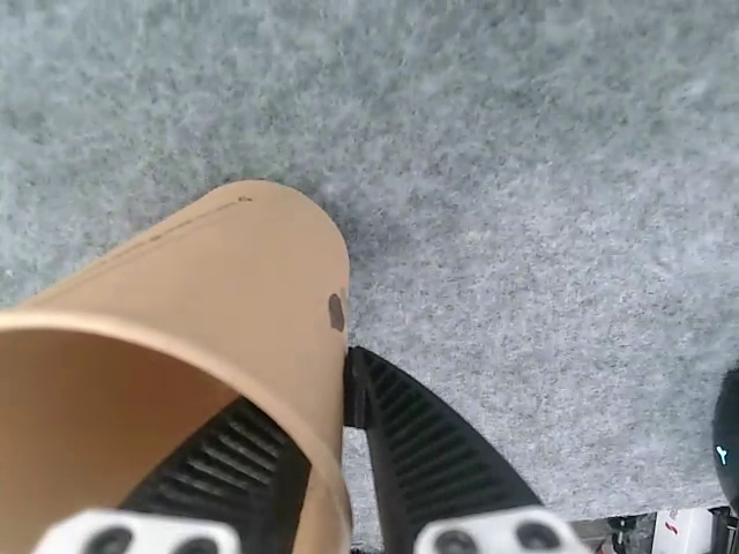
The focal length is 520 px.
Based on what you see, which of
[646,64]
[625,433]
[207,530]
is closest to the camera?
[207,530]

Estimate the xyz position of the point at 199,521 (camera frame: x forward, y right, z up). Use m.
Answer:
(0.078, -0.024, -0.037)

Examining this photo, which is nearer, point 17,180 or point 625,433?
point 17,180

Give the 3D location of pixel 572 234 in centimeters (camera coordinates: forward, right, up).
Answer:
(16.7, 6.6, 1.2)

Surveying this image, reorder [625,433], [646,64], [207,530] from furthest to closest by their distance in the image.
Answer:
[625,433] → [646,64] → [207,530]

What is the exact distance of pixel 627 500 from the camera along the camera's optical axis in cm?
21.4

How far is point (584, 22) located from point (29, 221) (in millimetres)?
171

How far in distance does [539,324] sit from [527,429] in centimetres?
4.5

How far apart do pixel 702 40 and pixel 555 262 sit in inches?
2.88

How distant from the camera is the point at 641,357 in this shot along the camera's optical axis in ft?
0.609

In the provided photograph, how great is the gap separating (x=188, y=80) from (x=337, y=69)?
1.63 inches

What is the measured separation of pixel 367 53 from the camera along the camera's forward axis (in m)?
0.145

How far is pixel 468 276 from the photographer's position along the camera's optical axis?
0.172 m

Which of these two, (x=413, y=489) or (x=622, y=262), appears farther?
(x=622, y=262)

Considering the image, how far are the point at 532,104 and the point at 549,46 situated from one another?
1.5 cm

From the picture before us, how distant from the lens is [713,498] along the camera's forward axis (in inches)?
8.45

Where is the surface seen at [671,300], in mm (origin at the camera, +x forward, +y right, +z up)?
(177, 103, -9)

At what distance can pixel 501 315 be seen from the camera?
0.178 m

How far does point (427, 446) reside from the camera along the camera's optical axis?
97mm

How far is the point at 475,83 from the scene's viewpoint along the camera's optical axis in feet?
0.486

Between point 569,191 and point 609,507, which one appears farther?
point 609,507

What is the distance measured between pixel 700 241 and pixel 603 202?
0.119 feet

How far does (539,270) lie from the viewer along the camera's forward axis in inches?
6.75
